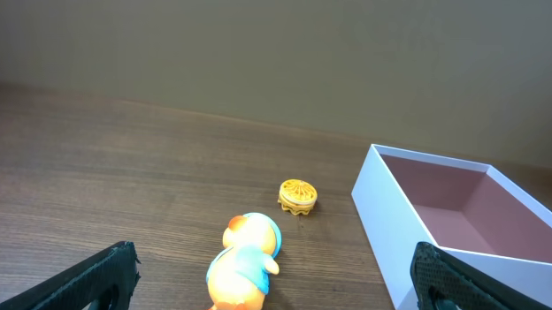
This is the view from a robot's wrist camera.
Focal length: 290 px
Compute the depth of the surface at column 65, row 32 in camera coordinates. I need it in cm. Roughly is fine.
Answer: 53 centimeters
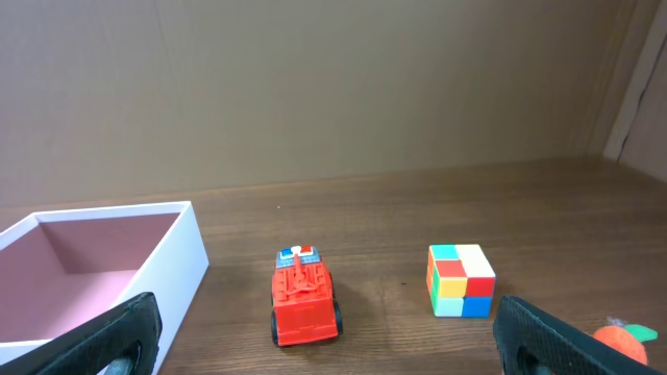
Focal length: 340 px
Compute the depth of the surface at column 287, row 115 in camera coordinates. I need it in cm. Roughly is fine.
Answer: 58 centimeters
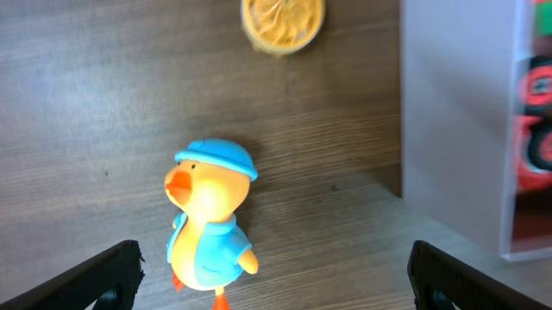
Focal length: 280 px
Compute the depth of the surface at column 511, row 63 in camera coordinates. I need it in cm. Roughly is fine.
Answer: 12 centimeters
